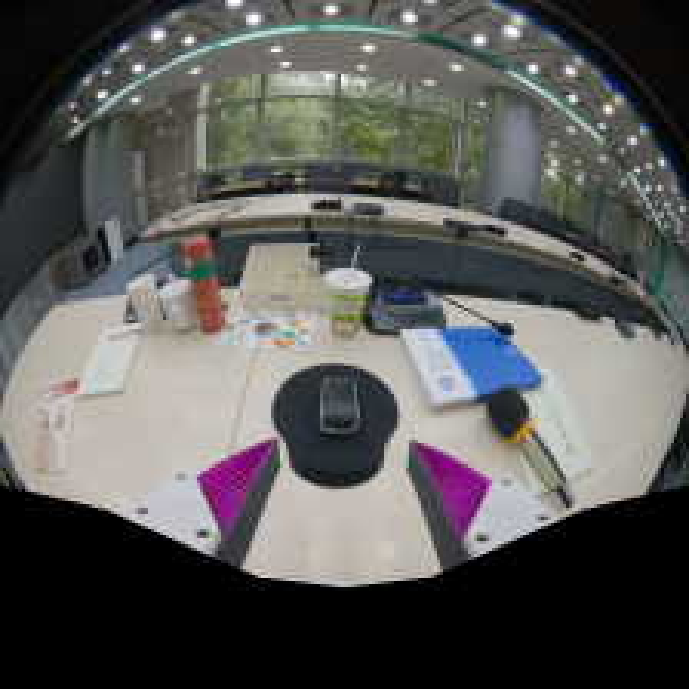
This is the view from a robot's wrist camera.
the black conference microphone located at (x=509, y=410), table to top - 2.9in.
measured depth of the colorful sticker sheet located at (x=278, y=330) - 23.5in.
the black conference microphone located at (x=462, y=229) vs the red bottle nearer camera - The red bottle.
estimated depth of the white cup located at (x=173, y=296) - 19.6in.
